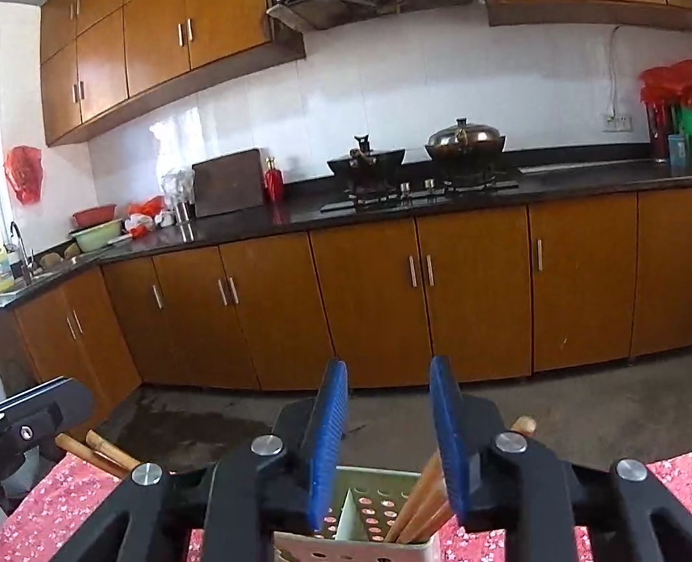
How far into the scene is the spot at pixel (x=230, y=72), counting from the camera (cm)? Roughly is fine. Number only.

171

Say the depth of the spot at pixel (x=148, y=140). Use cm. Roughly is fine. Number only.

209

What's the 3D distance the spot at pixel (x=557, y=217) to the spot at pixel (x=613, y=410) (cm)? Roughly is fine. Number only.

72

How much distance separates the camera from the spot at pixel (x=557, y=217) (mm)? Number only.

1182

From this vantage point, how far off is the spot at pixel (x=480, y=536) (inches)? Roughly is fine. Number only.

12

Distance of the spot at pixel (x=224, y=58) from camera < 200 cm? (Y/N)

Y.

